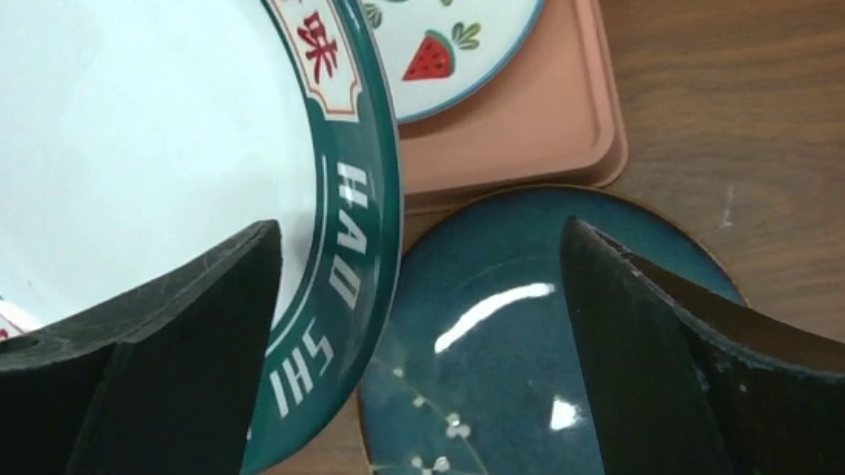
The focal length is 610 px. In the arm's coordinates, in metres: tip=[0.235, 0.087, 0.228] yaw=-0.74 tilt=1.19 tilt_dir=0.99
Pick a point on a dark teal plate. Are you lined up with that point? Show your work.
Dark teal plate: at (475, 410)
Spot straight below the gripper: (418, 230)
Gap right in the image ≈ -0.048 m, after correcting for the viewing angle (in raw pixels, the point is right of the landing spot)
Gap up in the image ≈ -0.066 m
Image right, in the arm's axes = (cos(yaw), sin(yaw)) = (cos(-0.74), sin(-0.74)) = (0.738, -0.674)
Image up, in the arm's axes = (-sin(yaw), cos(yaw)) = (0.674, 0.738)
Move = gap right * image right + gap up * image up = -0.048 * (0.738, -0.674) + (-0.066) * (0.674, 0.738) = (-0.080, -0.016) m
New position = tip + move = (0.235, 0.087) + (-0.080, -0.016) = (0.155, 0.071) m
Length of the move = sqrt((-0.080)^2 + (-0.016)^2) = 0.082 m
Lined up (within 0.02 m)? 0.082 >= 0.02, so no
